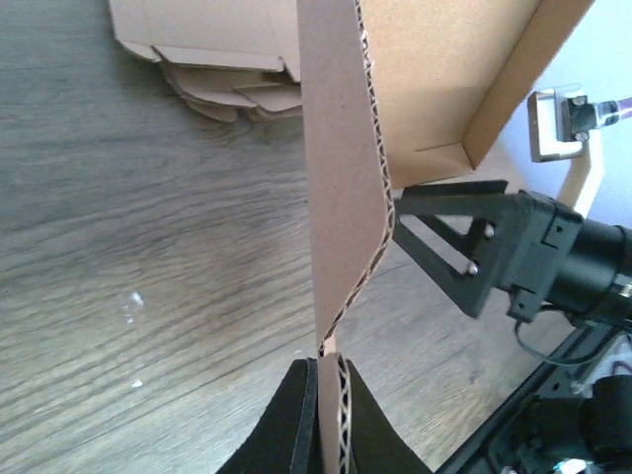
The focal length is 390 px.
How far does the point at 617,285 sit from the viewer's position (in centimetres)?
21.0

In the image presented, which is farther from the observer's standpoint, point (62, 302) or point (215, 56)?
point (215, 56)

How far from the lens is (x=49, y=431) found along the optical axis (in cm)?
25.0

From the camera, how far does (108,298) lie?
292 millimetres

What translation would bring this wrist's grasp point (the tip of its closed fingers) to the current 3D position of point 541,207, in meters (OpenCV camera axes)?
(0.108, -0.051, 0.092)

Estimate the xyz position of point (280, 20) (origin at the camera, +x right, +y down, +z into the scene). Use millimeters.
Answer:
(-45, -251, 438)

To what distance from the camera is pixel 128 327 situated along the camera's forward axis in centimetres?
29.3

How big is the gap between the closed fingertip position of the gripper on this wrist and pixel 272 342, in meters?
0.257

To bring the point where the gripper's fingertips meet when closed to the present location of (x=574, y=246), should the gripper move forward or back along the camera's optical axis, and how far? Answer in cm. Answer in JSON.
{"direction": "forward", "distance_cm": 11.9}

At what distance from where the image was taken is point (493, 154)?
621 mm

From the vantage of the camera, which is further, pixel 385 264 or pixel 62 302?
pixel 385 264

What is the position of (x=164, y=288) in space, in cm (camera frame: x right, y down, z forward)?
(-12.7, 3.9, 31.4)

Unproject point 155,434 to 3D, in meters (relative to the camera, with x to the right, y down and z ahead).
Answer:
(-0.119, 0.141, 0.277)

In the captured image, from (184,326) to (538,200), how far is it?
0.870 ft

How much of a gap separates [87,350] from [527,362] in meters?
0.494

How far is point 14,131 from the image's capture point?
301mm

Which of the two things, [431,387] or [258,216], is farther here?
[431,387]

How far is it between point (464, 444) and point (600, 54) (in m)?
0.576

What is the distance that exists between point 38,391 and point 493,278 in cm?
29.3

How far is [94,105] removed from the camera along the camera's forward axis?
33.9cm

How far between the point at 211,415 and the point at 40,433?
0.110 metres

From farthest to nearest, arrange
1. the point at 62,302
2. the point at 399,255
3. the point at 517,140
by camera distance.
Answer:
1. the point at 517,140
2. the point at 399,255
3. the point at 62,302

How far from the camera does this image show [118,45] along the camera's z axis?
0.371 meters

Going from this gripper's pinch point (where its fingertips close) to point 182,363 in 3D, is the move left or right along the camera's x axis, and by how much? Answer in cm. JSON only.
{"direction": "left", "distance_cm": 10.9}

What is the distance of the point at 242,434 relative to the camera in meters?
0.305

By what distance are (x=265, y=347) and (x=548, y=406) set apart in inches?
13.07

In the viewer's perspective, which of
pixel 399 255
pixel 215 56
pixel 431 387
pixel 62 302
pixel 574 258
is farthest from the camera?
pixel 399 255
